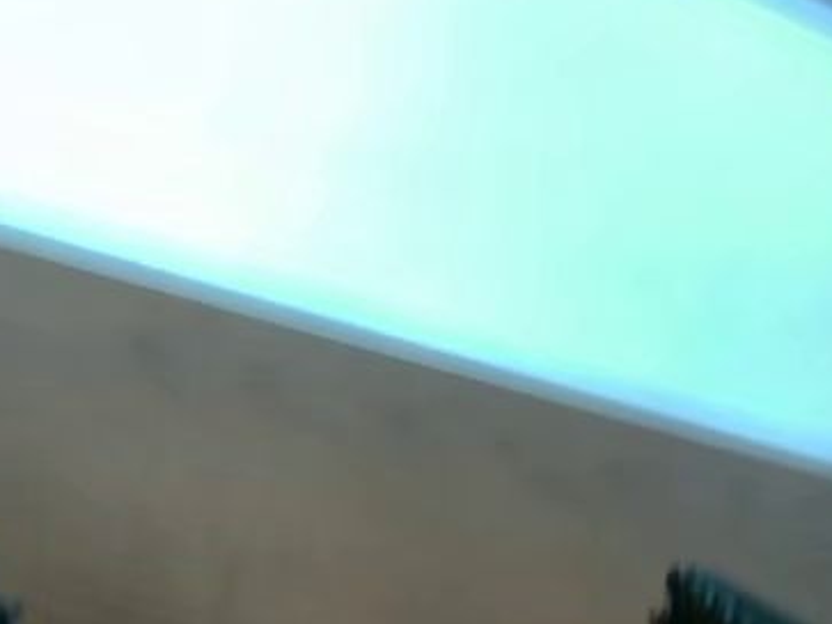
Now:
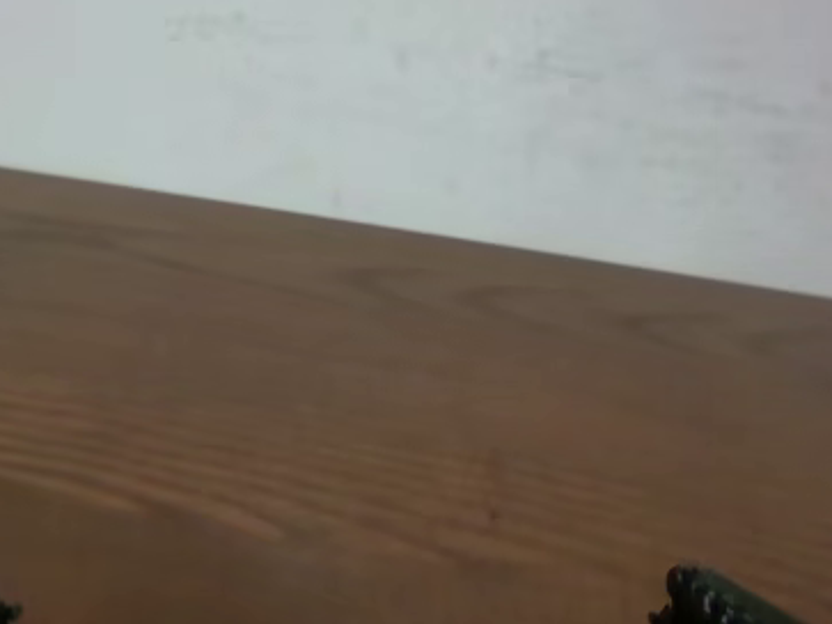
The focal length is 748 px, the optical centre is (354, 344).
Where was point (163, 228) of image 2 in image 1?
out of view
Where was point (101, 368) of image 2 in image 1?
out of view
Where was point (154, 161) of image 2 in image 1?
out of view
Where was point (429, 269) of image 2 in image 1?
[213, 351]
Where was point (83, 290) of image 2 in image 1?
out of view
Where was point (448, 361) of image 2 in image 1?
[209, 462]
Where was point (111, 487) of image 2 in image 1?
out of view
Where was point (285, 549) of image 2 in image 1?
out of view
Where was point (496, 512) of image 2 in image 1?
out of view
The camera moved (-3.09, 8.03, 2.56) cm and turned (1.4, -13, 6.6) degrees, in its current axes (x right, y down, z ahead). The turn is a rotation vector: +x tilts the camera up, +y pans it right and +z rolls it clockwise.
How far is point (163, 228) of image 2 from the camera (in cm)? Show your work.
Match in image 1: out of view, so can't triangulate
Depth ≈ 57.0 cm
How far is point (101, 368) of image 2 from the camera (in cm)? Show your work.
Match in image 1: out of view, so can't triangulate
Depth ≈ 40.7 cm
